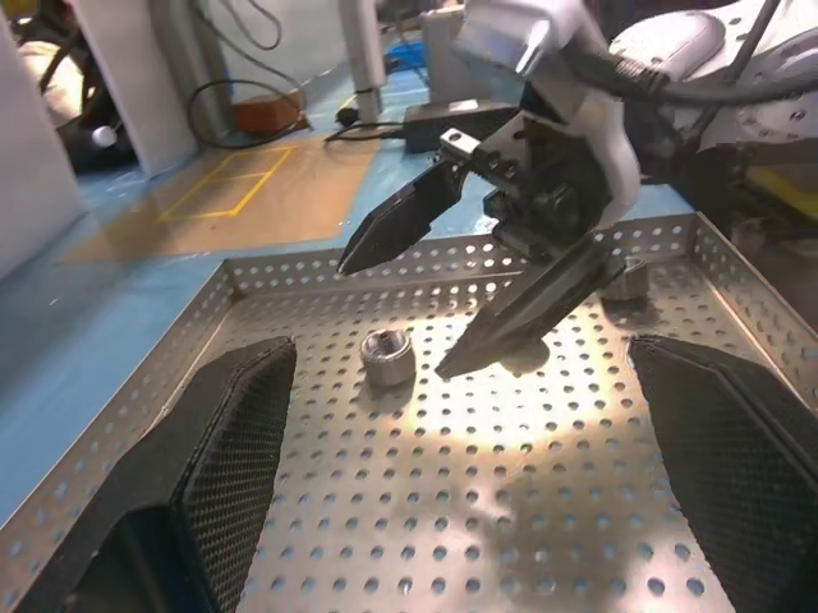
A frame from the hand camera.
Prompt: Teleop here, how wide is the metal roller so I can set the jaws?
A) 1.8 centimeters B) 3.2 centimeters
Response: B)

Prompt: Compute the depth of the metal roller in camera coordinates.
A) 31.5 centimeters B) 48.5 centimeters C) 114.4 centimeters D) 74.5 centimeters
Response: A)

